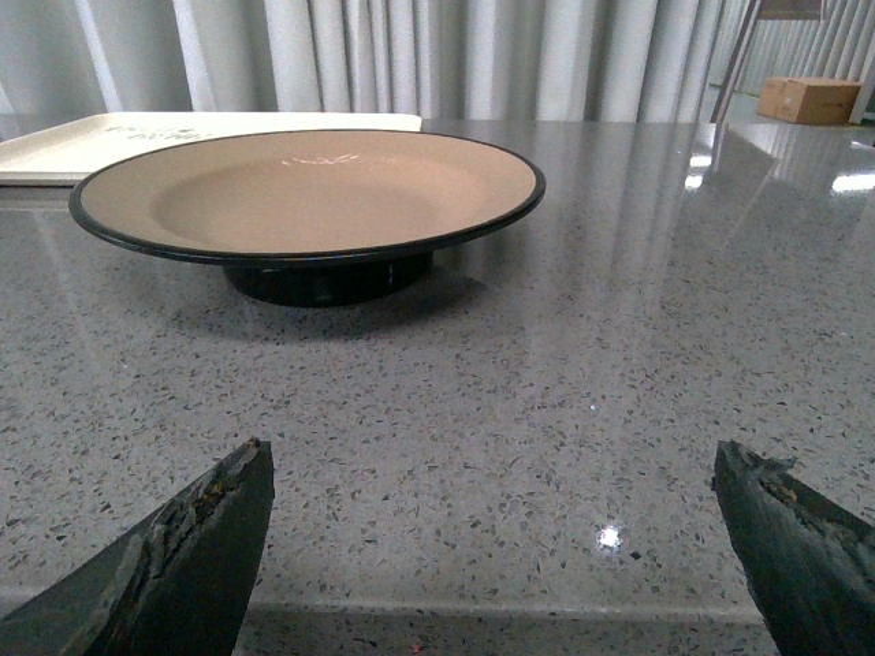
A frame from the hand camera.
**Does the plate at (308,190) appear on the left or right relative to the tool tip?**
Should be left.

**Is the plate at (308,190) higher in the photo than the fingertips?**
Yes.

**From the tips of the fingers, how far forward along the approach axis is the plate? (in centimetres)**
That'd be 26.2 centimeters.

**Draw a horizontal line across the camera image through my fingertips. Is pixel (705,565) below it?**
Yes.

